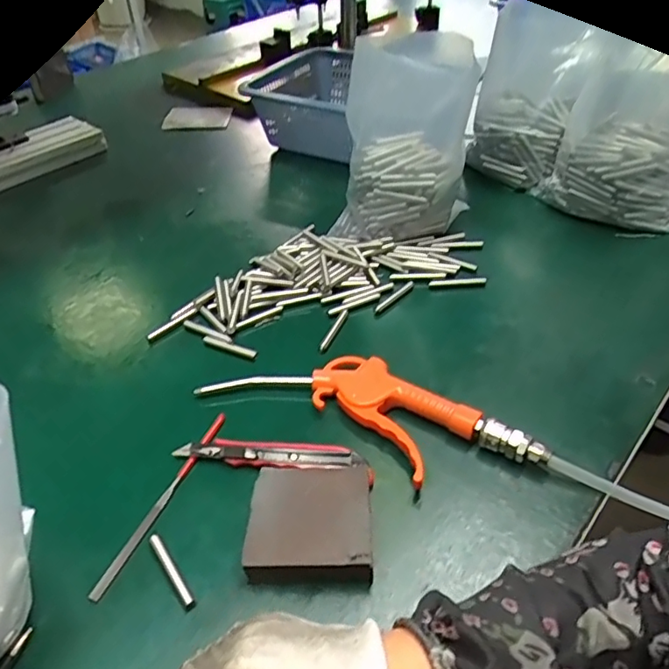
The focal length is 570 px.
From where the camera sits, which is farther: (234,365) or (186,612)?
(234,365)

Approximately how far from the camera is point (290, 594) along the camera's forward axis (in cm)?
35.9

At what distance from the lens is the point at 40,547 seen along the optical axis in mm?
385

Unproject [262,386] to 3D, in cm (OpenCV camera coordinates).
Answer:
(-6.2, 4.5, 49.0)

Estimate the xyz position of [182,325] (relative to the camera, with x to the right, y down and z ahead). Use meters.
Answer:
(-0.152, -0.009, 0.569)

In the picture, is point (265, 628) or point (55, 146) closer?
point (265, 628)

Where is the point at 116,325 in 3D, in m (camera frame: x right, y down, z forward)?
(-0.224, -0.009, 0.583)

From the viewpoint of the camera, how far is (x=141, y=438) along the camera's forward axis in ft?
1.494

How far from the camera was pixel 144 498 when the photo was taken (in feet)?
1.364

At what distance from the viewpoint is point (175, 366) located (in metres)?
0.523

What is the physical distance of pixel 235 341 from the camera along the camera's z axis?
54.9 cm

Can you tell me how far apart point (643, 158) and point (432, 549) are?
1.643ft

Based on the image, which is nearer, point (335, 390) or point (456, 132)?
point (335, 390)

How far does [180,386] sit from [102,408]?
6.6cm

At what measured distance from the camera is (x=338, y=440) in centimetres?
46.4

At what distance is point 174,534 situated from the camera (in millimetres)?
391

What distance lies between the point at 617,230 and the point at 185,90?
2.778 ft

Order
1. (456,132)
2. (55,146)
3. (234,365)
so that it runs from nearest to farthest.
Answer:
1. (234,365)
2. (456,132)
3. (55,146)

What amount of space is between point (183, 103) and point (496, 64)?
0.584m

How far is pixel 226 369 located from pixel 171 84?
877mm

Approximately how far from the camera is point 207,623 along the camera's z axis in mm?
345

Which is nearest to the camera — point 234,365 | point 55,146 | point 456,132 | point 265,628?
point 265,628

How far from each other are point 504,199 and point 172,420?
53.7 centimetres
